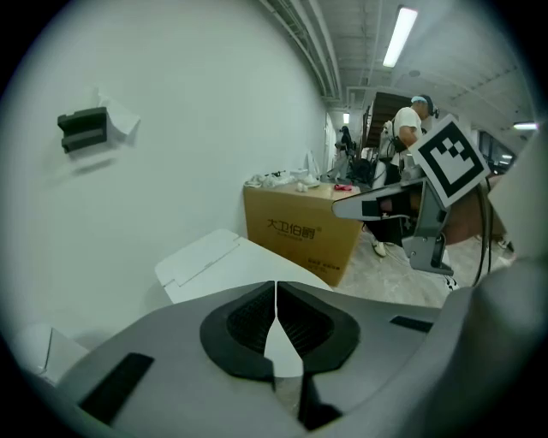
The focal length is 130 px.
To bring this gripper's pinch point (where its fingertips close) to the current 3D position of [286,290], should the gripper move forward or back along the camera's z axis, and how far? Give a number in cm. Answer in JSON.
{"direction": "back", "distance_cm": 2.1}

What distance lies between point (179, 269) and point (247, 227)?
0.682 m

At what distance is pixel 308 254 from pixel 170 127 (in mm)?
1060

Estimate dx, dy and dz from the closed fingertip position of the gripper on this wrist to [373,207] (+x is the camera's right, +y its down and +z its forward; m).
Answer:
(0.103, -0.065, 0.015)

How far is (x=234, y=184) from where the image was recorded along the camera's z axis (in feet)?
2.788

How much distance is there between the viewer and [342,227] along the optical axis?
0.688m

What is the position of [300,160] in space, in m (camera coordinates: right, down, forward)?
(0.386, -0.884, 1.871)

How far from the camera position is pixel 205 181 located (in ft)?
2.143

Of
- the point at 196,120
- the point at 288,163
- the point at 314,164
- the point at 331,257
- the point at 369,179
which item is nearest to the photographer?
the point at 196,120

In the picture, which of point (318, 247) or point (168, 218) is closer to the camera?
point (168, 218)

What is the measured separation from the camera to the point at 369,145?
3.530 meters

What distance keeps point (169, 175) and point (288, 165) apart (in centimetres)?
133.1

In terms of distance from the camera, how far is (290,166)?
1.606 meters

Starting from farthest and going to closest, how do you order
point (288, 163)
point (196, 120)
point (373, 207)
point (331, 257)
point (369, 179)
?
point (369, 179), point (288, 163), point (331, 257), point (196, 120), point (373, 207)

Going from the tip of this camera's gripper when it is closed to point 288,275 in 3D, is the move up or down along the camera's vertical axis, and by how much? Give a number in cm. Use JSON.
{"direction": "down", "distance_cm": 15.6}

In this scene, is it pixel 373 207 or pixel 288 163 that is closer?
pixel 373 207

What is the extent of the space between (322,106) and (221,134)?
11.561ft

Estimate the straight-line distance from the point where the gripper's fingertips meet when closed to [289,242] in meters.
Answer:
0.813

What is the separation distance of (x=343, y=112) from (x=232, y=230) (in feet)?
17.496

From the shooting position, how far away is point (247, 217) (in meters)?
1.036

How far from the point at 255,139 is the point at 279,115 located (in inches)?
21.02

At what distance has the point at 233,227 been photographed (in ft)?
3.034

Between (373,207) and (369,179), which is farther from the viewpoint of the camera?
(369,179)

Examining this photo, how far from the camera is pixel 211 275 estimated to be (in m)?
0.429

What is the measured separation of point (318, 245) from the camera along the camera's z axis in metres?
0.808

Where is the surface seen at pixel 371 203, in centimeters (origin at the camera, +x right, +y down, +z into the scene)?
(10.8, -1.7, 12.6)

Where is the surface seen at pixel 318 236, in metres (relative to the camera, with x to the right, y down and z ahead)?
(0.269, 0.116, 0.782)
